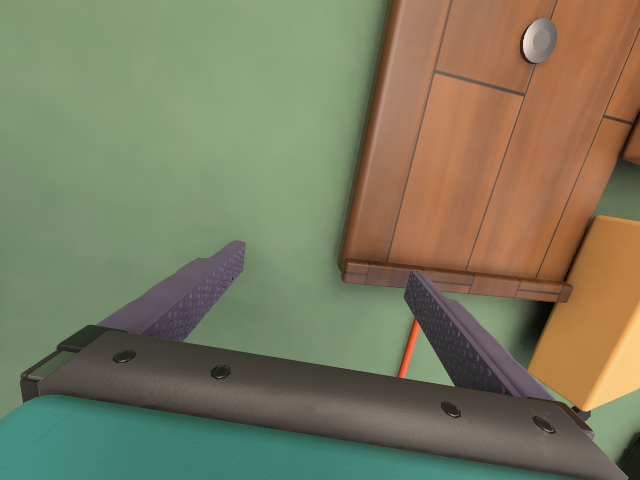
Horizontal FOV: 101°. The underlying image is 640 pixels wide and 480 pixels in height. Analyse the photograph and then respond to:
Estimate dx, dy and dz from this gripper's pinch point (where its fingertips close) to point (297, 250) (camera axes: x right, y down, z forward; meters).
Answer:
(-0.026, -0.014, 0.037)

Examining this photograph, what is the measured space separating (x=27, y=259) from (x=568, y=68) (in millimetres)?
457

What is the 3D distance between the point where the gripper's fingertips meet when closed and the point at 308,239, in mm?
46

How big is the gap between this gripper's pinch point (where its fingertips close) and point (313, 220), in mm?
53

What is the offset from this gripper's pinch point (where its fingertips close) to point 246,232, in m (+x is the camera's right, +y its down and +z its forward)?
(-0.069, -0.030, 0.026)

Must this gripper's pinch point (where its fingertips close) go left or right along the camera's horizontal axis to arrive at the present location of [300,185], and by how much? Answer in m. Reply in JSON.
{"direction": "left", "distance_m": 0.022}

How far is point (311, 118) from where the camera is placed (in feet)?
0.701

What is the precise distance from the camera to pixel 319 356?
0.926ft

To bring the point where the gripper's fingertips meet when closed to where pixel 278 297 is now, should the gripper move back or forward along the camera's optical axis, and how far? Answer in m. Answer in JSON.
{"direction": "forward", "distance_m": 0.048}

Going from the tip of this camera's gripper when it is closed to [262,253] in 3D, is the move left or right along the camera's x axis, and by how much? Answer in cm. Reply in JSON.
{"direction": "left", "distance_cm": 5.7}

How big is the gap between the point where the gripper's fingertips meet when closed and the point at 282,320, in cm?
9.0

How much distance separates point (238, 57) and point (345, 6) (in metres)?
0.088

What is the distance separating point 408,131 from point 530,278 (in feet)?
0.625

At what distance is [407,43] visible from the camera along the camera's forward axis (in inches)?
7.32

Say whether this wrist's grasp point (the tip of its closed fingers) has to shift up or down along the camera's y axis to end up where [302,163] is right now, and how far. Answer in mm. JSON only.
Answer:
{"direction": "up", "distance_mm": 88}

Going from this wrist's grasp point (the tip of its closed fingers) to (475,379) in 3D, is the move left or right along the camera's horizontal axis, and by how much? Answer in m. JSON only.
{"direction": "right", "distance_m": 0.060}

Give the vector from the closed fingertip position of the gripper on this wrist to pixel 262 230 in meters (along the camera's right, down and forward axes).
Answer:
(-0.056, -0.032, 0.027)

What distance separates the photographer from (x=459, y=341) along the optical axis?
0.126m

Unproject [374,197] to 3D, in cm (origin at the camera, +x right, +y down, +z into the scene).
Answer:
(4.4, -3.5, 21.5)

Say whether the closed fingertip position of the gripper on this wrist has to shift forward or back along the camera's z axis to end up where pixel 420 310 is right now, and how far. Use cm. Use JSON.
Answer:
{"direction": "back", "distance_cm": 3.3}
